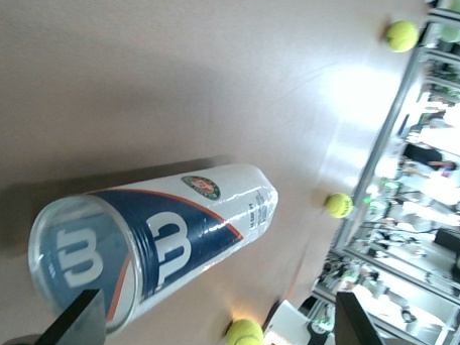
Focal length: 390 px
**Question:** can u tell if the can at 161,246 is left or right of gripper
**Answer:** I'm going with left.

**Question:** Tell me whether the hand should shift up or down, as the wrist camera sees it, to point at the can at 161,246.
**Answer:** Camera frame says up.

**Question:** Tell me how far into the scene the can at 161,246 sits, measured from the camera.
**Answer:** Somewhere near 20.6 cm.

